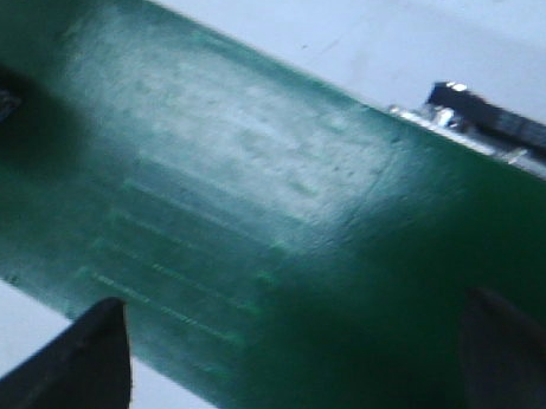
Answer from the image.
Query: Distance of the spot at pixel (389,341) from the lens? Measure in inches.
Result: 9.3 inches
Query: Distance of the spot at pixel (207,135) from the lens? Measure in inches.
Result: 9.9 inches
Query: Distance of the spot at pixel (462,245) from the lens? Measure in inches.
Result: 9.1 inches
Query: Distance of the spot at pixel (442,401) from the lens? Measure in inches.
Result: 9.2 inches
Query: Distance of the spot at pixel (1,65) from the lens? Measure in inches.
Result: 10.6 inches
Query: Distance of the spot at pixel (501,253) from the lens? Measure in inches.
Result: 9.0 inches
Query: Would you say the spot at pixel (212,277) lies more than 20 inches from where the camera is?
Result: no
